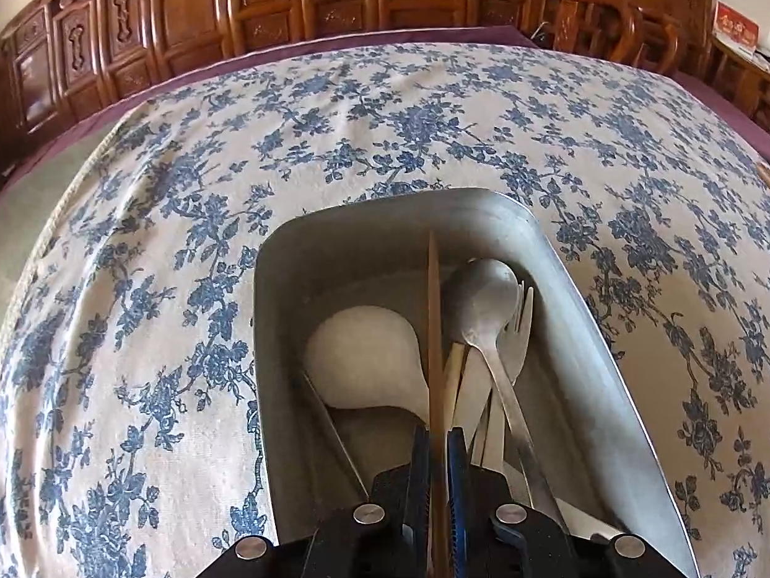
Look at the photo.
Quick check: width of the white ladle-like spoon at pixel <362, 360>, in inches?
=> 2.1
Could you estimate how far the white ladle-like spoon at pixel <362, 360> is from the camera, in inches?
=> 6.2
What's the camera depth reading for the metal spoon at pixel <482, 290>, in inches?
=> 7.0
